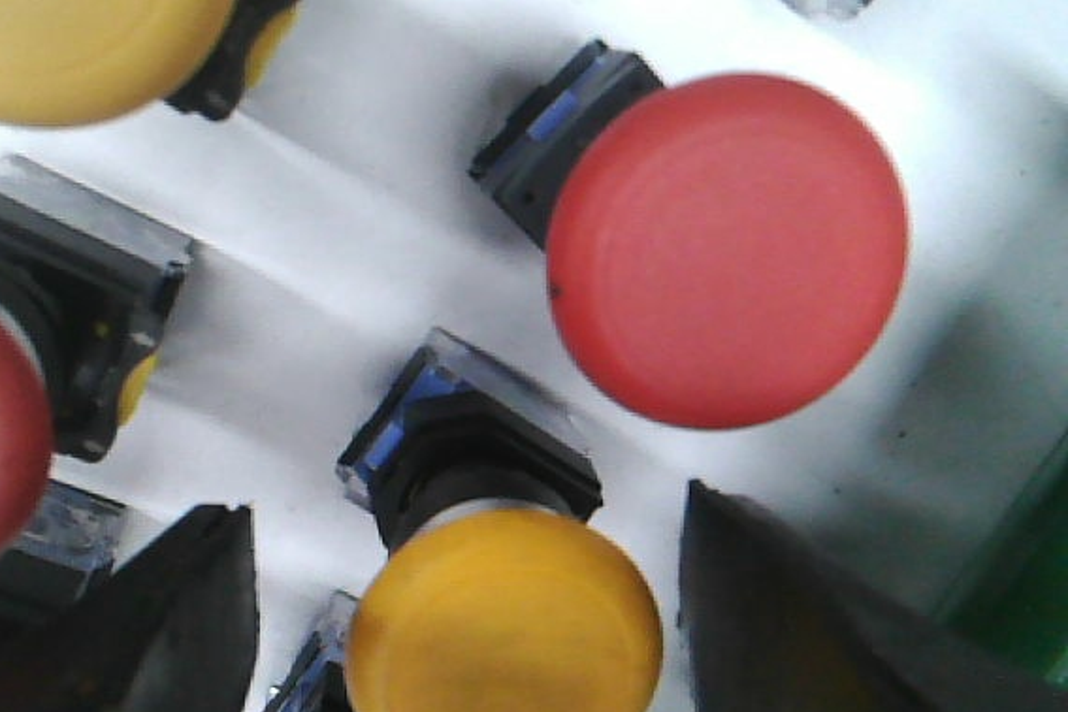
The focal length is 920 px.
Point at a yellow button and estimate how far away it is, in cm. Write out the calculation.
Location: (505, 663)
Edge pixels: (347, 652), (662, 652)
Apparent size = 662 − 347 = 315 px
Physical size ≈ 3.8 cm
Distance = focal length × physical size / apparent size = 920 × 3.8 / 315 = 11.1 cm
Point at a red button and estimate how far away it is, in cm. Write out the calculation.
Location: (731, 225)
Edge pixels: (549, 251), (905, 251)
Apparent size = 905 − 549 = 356 px
Physical size ≈ 3.7 cm
Distance = focal length × physical size / apparent size = 920 × 3.7 / 356 = 9.6 cm
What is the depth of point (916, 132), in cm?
17.1
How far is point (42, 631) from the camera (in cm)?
8.3
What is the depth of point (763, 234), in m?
0.094
